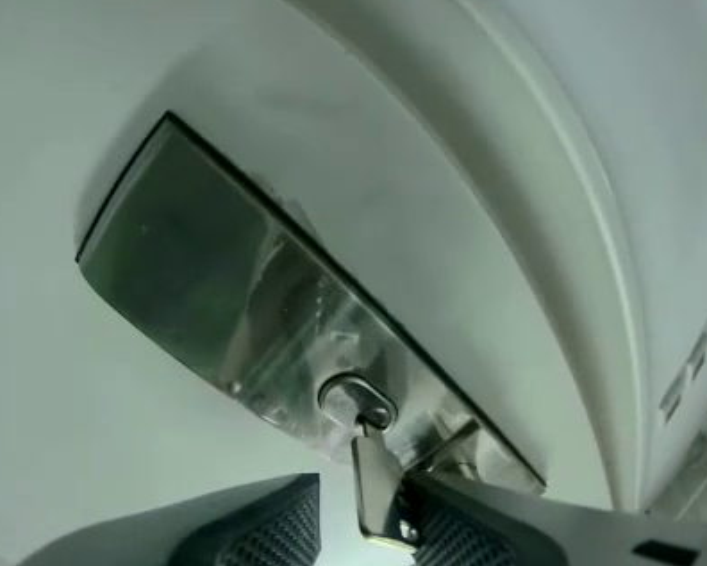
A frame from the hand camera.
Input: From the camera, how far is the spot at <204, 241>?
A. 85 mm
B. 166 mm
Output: A. 85 mm
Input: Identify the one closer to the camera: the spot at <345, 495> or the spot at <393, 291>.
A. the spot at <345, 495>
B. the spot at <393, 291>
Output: B. the spot at <393, 291>
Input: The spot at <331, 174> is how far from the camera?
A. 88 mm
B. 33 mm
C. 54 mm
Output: A. 88 mm
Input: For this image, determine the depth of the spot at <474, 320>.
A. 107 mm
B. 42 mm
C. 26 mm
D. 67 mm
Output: A. 107 mm
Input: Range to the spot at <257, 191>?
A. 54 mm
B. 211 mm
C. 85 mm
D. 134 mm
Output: C. 85 mm
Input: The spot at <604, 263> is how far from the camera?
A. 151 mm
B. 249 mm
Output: A. 151 mm
